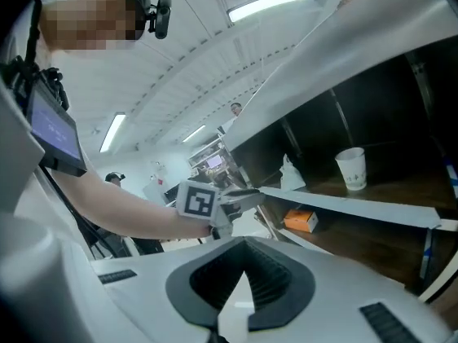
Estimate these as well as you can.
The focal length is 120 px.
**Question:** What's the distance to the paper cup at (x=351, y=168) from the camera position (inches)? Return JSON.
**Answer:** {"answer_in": 8.9}

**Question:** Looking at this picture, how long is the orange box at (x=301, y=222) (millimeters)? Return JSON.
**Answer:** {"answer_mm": 171}

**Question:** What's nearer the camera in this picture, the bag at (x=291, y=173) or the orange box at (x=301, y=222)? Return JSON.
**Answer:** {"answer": "bag"}

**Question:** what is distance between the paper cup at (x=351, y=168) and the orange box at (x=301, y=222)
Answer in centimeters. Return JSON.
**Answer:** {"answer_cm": 41.1}

